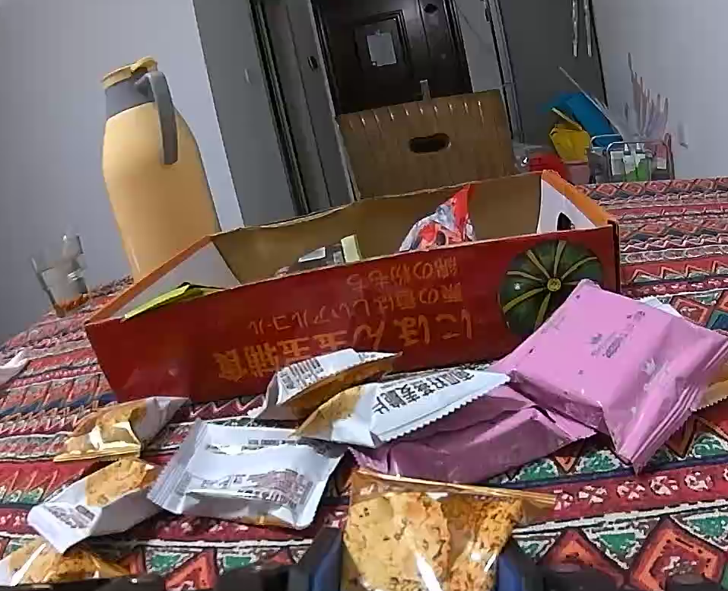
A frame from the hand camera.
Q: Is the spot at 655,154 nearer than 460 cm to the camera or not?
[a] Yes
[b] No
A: a
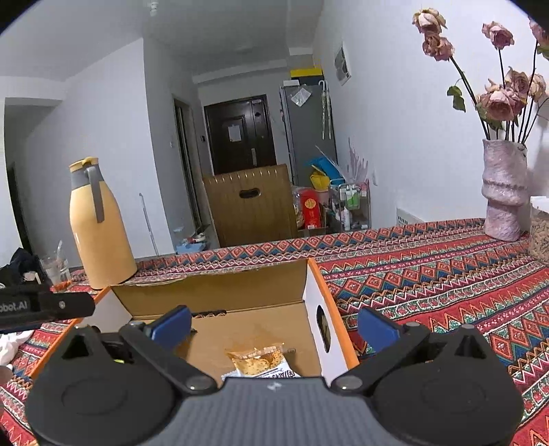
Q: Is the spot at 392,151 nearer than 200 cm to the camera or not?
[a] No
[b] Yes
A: b
